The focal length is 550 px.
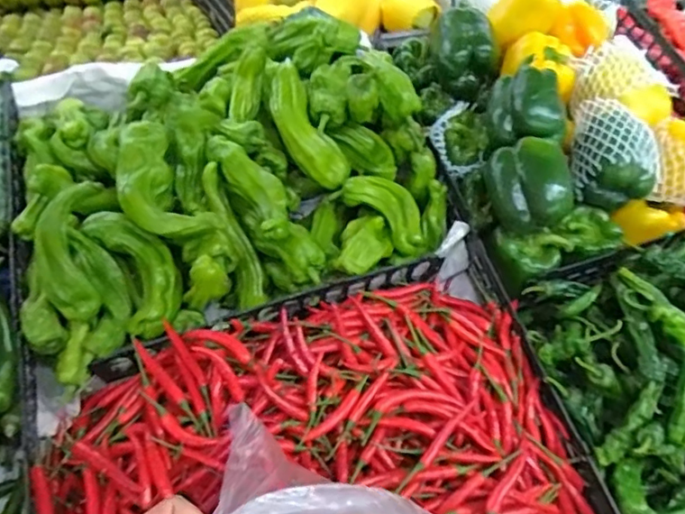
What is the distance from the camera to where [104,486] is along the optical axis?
0.49m

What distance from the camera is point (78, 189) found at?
0.55m

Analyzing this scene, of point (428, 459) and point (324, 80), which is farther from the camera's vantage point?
point (324, 80)

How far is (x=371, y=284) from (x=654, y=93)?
45.0cm

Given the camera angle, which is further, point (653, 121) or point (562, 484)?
point (653, 121)

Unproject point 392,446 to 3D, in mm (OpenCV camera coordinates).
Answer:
(49, 186, 537)

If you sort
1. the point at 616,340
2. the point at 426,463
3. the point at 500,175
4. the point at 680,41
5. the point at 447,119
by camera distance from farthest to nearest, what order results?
the point at 680,41 → the point at 447,119 → the point at 500,175 → the point at 616,340 → the point at 426,463

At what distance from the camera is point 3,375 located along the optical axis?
1.737 feet

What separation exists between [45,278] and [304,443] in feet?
1.05

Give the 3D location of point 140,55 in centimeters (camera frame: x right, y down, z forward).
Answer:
(-34.8, -34.7, 94.4)

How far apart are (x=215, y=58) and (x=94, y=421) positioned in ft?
1.64

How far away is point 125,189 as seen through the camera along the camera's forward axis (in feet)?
1.94

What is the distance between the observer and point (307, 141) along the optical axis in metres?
0.66

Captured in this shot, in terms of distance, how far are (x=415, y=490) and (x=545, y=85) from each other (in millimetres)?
470

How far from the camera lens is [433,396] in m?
0.54

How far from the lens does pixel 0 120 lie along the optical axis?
0.70m

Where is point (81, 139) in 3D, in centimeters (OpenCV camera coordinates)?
(-31.0, -14.0, 65.2)

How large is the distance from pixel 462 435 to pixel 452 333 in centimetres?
10.7

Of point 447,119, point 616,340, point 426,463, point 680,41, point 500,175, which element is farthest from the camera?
point 680,41

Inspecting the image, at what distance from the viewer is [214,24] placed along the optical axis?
43.15 inches

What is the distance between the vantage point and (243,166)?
0.61m

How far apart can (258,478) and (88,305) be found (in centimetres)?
25.3
